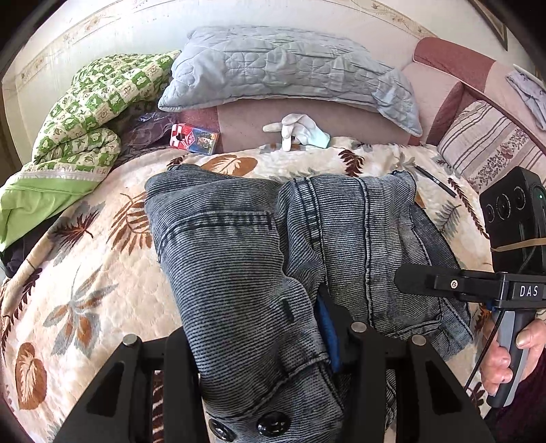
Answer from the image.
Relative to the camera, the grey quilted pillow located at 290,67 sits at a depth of 31.4 centimetres.
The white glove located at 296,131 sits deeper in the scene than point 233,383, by 40.2 centimetres.
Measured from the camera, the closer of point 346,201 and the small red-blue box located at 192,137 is point 346,201.
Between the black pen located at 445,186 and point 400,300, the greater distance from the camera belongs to the black pen located at 445,186.
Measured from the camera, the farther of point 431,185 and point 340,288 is point 431,185.
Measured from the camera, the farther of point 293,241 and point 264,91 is point 264,91.
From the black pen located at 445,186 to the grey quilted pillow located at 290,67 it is 47.2 centimetres.
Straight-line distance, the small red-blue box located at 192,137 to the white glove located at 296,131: 25.2 centimetres.
